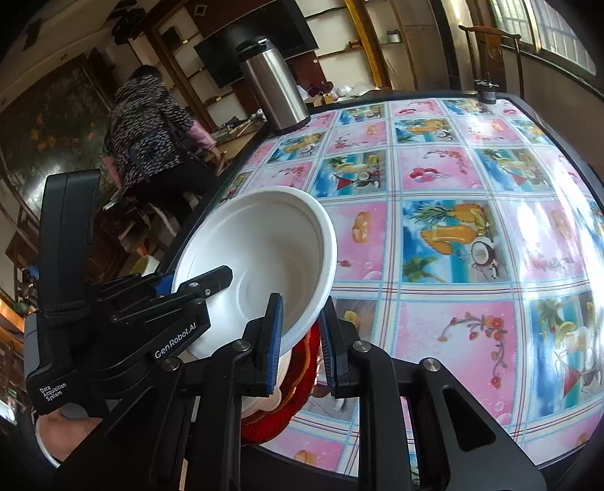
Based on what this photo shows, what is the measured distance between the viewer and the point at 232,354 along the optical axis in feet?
0.244

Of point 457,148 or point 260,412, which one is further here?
point 457,148

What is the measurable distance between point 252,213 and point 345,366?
0.137 meters

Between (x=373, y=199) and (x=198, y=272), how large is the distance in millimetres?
245

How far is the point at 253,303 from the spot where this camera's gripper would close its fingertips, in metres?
0.059

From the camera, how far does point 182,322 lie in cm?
10.4

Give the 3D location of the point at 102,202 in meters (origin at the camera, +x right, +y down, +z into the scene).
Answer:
(-2.451, -0.557, 2.090)

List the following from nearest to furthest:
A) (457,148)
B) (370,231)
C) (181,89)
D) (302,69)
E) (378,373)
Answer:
1. (378,373)
2. (370,231)
3. (457,148)
4. (302,69)
5. (181,89)

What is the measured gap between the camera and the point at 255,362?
0.247ft

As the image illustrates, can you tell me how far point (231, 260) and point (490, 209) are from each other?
0.309 metres

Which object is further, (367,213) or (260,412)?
(367,213)

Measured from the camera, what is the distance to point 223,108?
246.1 cm

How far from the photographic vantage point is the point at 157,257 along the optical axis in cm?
166.7

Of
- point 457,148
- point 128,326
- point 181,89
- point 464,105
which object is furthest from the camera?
point 181,89

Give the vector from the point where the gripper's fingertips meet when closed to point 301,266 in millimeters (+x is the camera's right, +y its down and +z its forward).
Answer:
(0, -23, 32)

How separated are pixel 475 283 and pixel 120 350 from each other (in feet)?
0.915

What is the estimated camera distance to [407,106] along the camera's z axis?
477mm

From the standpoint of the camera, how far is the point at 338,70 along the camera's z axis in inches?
72.17

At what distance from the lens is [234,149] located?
7.932 ft

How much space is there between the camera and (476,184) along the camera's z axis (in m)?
0.252

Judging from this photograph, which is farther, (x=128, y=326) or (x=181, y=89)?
(x=181, y=89)

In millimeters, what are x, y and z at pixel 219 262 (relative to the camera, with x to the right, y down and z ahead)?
(-67, 13, 186)

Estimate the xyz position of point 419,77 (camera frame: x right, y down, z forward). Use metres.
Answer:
(1.105, -1.565, 1.510)

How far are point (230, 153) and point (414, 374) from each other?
277.9cm

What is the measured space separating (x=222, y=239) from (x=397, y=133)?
406 millimetres

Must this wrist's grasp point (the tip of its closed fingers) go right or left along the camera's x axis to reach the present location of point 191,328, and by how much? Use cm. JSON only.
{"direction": "left", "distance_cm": 5.9}

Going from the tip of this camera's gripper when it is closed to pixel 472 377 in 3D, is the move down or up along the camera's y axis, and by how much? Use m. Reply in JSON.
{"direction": "down", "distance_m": 0.075}
